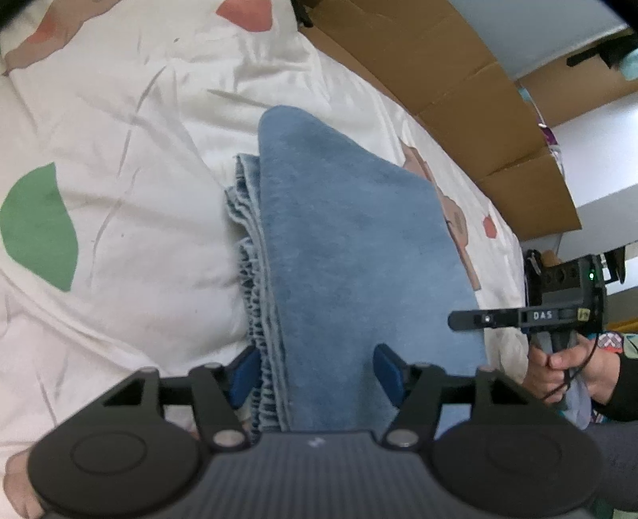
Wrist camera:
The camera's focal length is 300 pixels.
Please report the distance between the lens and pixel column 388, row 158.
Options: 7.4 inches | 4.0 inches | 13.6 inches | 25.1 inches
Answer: 13.6 inches
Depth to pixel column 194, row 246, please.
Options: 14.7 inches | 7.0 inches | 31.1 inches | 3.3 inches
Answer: 7.0 inches
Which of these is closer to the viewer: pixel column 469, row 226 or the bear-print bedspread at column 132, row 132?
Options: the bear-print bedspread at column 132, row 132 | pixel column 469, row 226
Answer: the bear-print bedspread at column 132, row 132
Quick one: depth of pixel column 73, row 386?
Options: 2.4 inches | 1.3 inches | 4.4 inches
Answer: 4.4 inches
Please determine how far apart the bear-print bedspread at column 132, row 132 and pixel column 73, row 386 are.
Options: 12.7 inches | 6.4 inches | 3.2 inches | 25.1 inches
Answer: 6.4 inches
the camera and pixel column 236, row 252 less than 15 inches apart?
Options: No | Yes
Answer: Yes
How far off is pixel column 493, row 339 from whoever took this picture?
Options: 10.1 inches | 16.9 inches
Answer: 16.9 inches
